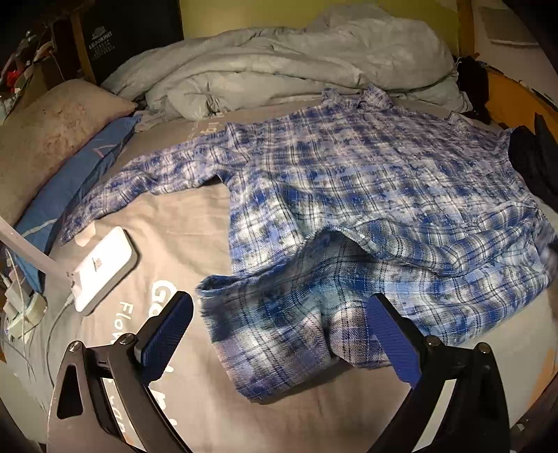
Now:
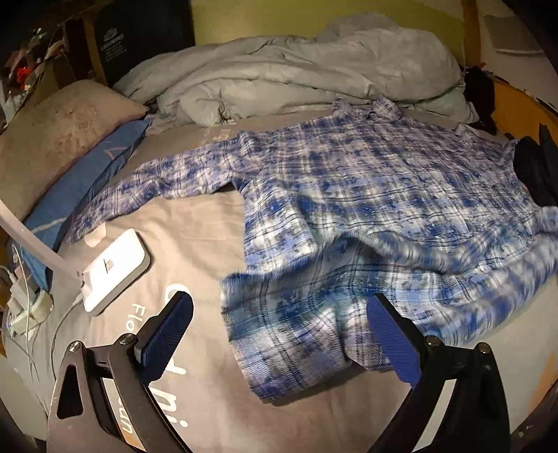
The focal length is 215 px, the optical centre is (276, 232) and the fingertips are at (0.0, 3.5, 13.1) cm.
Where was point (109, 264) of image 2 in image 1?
[98, 263]
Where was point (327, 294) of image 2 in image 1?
[312, 287]
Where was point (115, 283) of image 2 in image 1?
[104, 282]
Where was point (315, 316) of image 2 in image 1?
[299, 311]
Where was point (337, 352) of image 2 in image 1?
[322, 349]
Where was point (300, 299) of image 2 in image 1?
[283, 294]
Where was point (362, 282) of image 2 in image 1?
[349, 272]
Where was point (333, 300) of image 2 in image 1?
[318, 293]
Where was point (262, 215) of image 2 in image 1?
[247, 207]
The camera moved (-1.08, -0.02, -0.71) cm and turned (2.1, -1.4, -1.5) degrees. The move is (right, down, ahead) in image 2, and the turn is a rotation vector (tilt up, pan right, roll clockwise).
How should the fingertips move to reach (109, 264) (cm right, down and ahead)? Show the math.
Match in image 1: (98, 263)
Lens distortion: too large to triangulate
Estimated depth ≈ 24.1 cm
Right of the camera ≈ -24.4 cm
Down from the camera ≈ 4.7 cm
From the fingertips = (right, down, depth) - fingertips = (-24.4, 4.7, 24.1) - (0.0, 3.5, 13.1) = (-24.4, 1.2, 11.0) cm
Between the fingers? no
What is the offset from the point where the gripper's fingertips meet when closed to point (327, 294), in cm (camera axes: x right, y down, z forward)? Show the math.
Match in image 1: (312, 287)
Lens distortion: too large to triangulate
Estimated depth ≈ 17.2 cm
Right of the camera ≈ 4.3 cm
Down from the camera ≈ 5.2 cm
From the fingertips = (right, down, depth) - fingertips = (4.3, 5.2, 17.2) - (0.0, 3.5, 13.1) = (4.3, 1.7, 4.1) cm
Between the fingers? no
